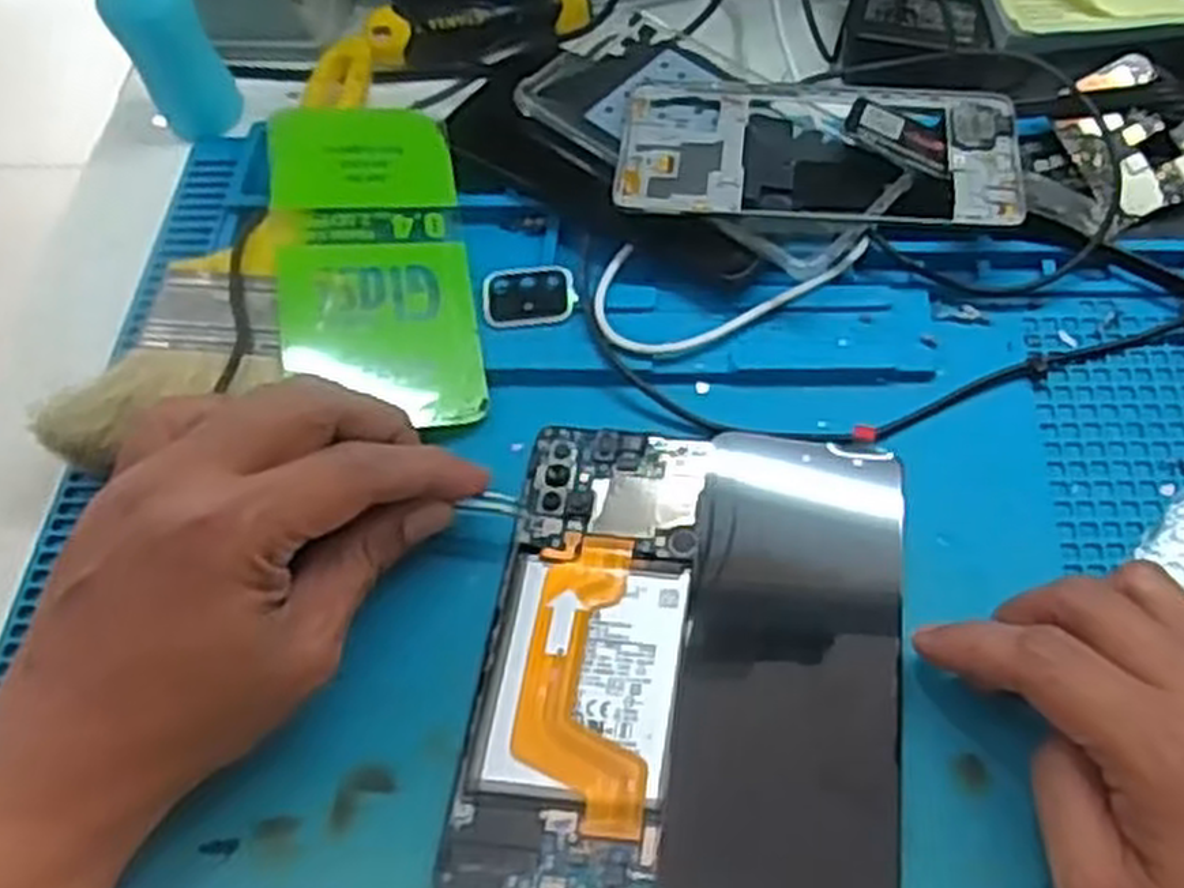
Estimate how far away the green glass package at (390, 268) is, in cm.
43.0
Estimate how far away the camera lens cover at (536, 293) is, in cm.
43.3
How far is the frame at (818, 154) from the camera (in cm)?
45.0
